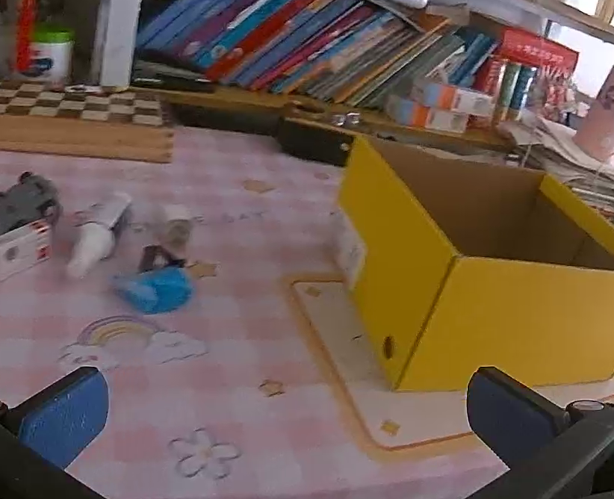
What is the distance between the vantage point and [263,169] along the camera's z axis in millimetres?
682

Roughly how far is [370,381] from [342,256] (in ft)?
0.48

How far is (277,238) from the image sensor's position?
53.9 cm

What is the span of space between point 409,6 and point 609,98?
373mm

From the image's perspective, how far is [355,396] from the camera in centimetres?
37.4

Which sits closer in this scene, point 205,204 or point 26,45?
point 205,204

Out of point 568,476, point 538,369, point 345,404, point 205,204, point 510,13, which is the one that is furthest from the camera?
point 510,13

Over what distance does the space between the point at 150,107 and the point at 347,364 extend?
0.42 metres

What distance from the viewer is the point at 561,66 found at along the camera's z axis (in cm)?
100.5

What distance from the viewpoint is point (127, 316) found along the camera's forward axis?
0.39 meters

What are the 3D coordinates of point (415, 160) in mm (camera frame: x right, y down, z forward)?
(105, -85, 526)

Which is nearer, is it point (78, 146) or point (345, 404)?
point (345, 404)

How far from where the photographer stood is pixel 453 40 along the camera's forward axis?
0.90 m

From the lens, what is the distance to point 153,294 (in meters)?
0.38

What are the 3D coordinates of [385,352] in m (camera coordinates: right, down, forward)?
(0.058, 0.075, 0.403)

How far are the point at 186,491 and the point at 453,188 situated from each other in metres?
0.40

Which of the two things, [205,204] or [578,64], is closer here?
[205,204]

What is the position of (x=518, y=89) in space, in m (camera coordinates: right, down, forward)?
(0.410, -0.306, 0.992)

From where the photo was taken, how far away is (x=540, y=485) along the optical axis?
0.07 meters

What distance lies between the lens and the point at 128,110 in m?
0.62

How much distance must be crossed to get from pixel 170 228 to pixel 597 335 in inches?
14.66

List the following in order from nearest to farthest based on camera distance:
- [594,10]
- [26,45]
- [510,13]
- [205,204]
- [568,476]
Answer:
[568,476]
[205,204]
[26,45]
[594,10]
[510,13]

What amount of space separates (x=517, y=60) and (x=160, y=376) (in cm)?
90.8
